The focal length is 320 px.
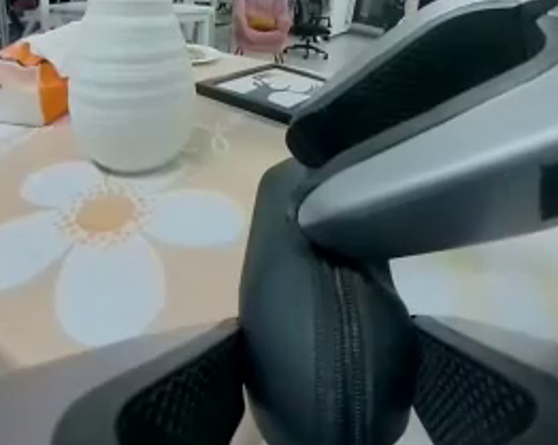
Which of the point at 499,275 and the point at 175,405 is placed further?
the point at 499,275

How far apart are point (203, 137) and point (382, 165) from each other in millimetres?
277

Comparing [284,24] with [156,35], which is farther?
[284,24]

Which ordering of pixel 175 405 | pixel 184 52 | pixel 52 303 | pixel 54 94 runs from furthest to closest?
pixel 54 94 → pixel 184 52 → pixel 52 303 → pixel 175 405

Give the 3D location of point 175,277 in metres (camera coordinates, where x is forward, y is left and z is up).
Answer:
(0.185, 0.059, -0.032)

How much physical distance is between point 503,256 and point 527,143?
0.217 metres

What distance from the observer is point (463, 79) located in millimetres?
97

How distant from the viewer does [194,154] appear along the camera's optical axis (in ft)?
0.943

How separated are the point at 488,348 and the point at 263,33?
12.046 feet

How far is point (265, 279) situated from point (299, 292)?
0.53 inches

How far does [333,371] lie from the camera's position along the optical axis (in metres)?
0.091

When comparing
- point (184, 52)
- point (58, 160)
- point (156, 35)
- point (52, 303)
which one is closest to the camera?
point (52, 303)

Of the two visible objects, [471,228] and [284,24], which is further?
[284,24]

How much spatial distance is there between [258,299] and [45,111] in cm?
32.5

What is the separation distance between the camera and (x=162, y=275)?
0.185 meters

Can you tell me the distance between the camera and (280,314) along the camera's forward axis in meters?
0.105

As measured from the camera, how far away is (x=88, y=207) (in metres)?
0.218

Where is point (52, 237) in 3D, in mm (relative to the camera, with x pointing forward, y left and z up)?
(193, 148, -14)

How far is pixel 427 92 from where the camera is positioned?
0.103 m

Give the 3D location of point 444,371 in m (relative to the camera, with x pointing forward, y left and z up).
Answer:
(0.089, -0.049, -0.048)

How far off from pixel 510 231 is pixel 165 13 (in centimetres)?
24.4

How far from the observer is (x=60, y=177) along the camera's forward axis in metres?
0.238

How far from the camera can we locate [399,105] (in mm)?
108
